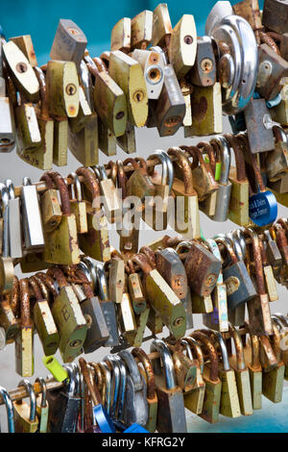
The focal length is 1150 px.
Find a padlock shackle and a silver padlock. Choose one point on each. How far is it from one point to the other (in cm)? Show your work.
Padlock shackle: at (256, 260), depth ≈ 94.1 cm
Silver padlock: at (223, 181), depth ≈ 91.2 cm
Gap across the image ≈ 7.0 cm
Depth gap = 94.1 - 91.2 = 2.9 cm
Total distance = √(gap across the image² + depth gap²) = √(7.0² + 2.9²) = 7.6 cm
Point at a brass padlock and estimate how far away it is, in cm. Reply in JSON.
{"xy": [25, 335], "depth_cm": 84.0}
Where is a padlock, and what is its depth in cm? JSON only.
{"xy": [261, 296], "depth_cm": 94.1}
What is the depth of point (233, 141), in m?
0.92
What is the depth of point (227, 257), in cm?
93.7
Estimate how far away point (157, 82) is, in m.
0.81
